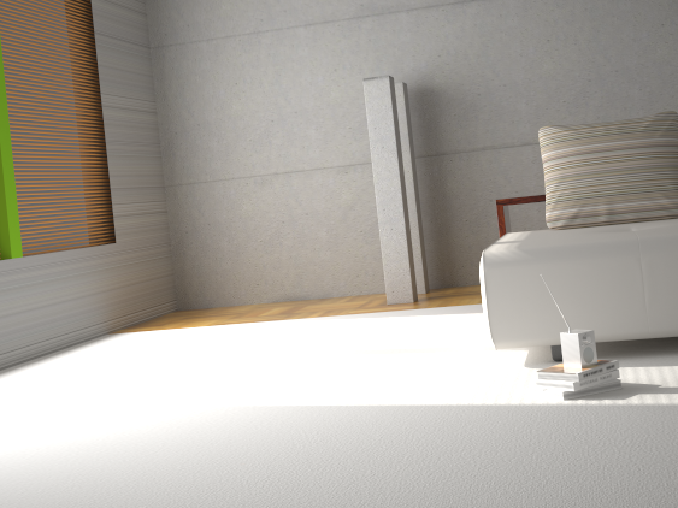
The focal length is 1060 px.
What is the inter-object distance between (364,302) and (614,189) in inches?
114

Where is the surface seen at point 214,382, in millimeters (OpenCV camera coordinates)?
(-602, 619, 5226)

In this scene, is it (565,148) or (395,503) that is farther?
(565,148)

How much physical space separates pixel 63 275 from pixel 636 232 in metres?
4.14

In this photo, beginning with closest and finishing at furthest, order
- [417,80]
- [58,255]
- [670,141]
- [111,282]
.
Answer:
[670,141] → [58,255] → [111,282] → [417,80]

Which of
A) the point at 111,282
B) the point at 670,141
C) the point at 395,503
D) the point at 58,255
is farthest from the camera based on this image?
the point at 111,282

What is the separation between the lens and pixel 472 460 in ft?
10.6

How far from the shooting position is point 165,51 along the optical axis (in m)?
9.19

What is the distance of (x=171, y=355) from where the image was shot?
6383mm

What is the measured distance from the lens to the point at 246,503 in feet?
9.96

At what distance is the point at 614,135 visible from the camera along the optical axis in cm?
596

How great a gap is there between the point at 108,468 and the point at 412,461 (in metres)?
1.06

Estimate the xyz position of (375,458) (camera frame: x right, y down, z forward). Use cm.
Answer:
(11, 64, 339)

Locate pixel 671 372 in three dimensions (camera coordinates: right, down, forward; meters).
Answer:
(1.31, 0.46, 4.24)

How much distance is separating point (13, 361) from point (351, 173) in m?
3.34

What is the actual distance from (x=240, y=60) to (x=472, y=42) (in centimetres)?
199

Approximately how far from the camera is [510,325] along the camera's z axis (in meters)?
4.70

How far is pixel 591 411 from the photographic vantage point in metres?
3.72

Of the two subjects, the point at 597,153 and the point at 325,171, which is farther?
the point at 325,171

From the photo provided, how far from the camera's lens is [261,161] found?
906 centimetres

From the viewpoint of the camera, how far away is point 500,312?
15.4 ft

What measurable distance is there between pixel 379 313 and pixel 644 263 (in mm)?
3068

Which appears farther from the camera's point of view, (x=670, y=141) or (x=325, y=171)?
(x=325, y=171)
